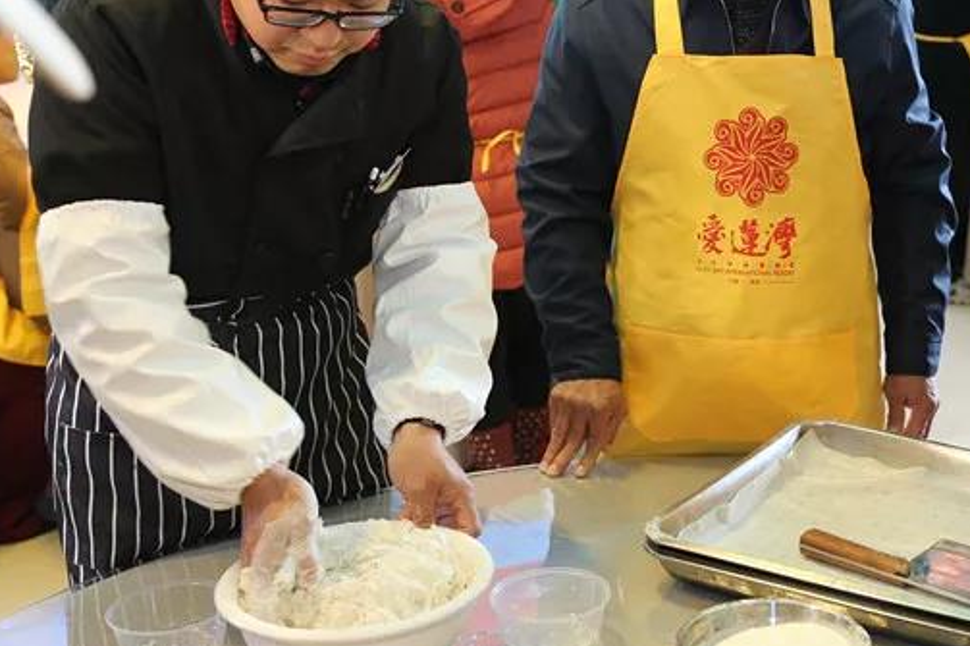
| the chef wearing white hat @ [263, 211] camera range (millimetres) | 2491 |
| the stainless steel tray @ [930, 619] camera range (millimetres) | 2157 |
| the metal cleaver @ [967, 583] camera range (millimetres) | 2197 |
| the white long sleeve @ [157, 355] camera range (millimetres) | 2267 |
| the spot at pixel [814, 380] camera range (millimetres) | 2782 |
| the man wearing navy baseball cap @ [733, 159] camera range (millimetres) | 2786 |
